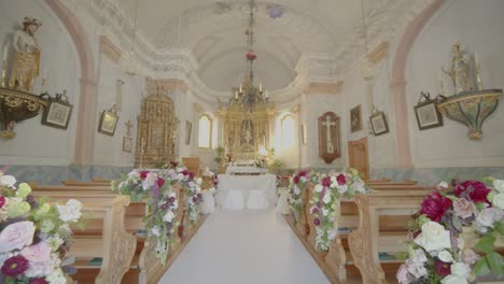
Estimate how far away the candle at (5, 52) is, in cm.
403.9
